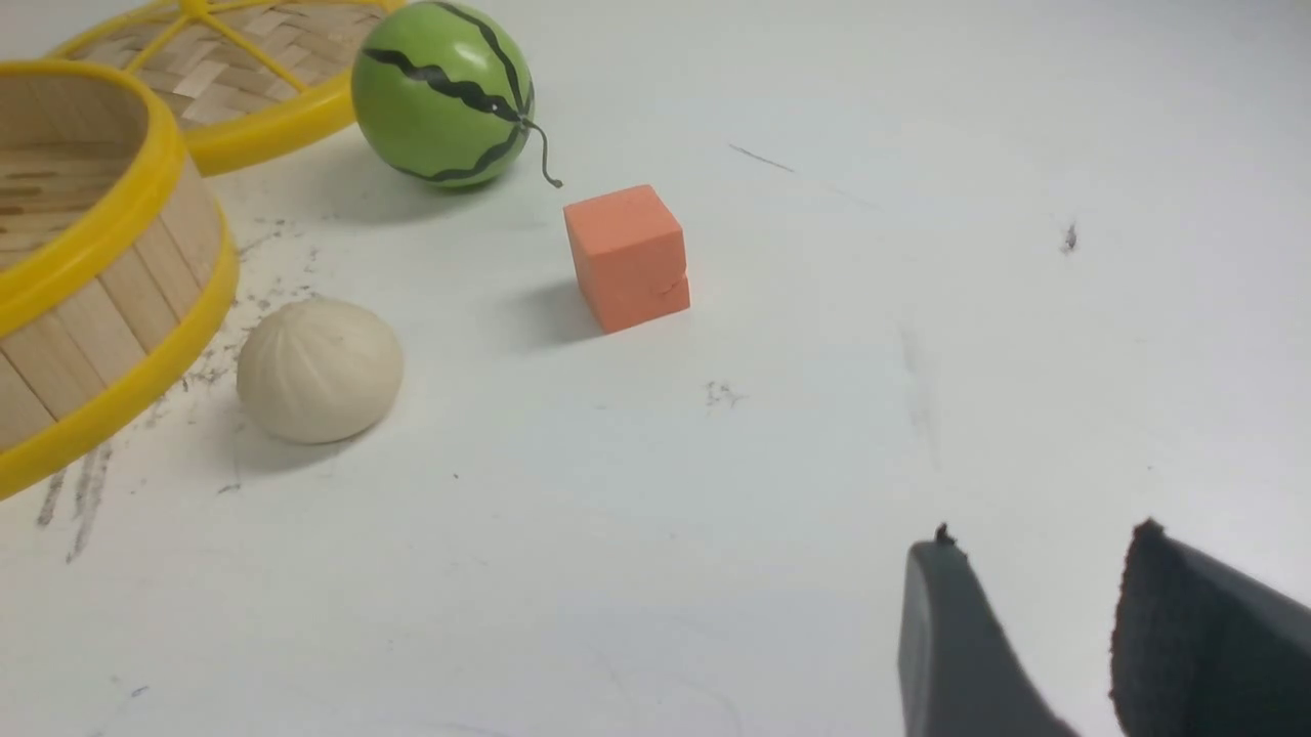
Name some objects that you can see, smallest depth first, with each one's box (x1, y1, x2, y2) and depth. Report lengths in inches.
bamboo steamer basket: [0, 60, 238, 498]; 12.4 in
orange block: [563, 185, 690, 334]; 12.8 in
green toy watermelon: [351, 1, 562, 187]; 14.7 in
yellow woven steamer lid: [51, 0, 405, 175]; 18.7 in

